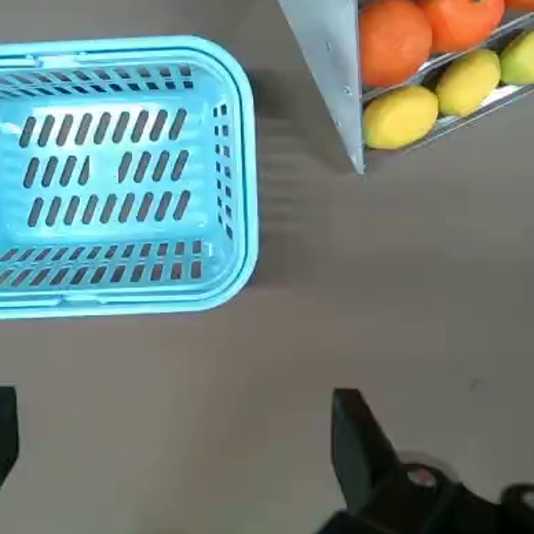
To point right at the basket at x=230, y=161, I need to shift 25 mm to the right and 64 mm up.
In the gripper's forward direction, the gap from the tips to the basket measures 341 mm.
